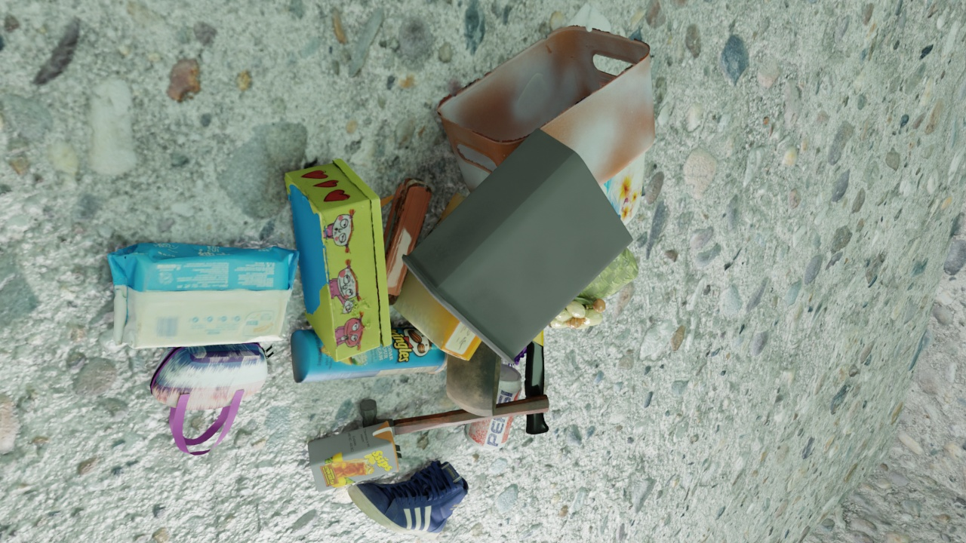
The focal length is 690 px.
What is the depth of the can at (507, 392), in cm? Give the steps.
Edges: (520, 372), (477, 444)
Physical size across the line of sight: about 14.4 cm
Size in the image = sqrt((520 - 477)^2 + (444 - 372)^2) = 84 px
Distance from the camera = focal length * physical size / size in the image = 690 * 14.4 / 84 = 118.3 cm
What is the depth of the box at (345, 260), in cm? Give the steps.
Edges: (323, 164), (354, 357)
Physical size across the line of sight: about 24.1 cm
Size in the image = sqrt((354 - 323)^2 + (357 - 164)^2) = 195 px
Distance from the camera = focal length * physical size / size in the image = 690 * 24.1 / 195 = 85.3 cm
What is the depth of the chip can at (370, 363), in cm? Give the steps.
Edges: (292, 363), (445, 353)
Physical size across the line of sight: about 21.7 cm
Size in the image = sqrt((445 - 292)^2 + (363 - 353)^2) = 153 px
Distance from the camera = focal length * physical size / size in the image = 690 * 21.7 / 153 = 97.9 cm
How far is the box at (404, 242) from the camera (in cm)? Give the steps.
Edges: (424, 182), (389, 302)
Physical size across the line of sight: about 17.3 cm
Size in the image = sqrt((424 - 389)^2 + (302 - 182)^2) = 125 px
Distance from the camera = focal length * physical size / size in the image = 690 * 17.3 / 125 = 95.5 cm
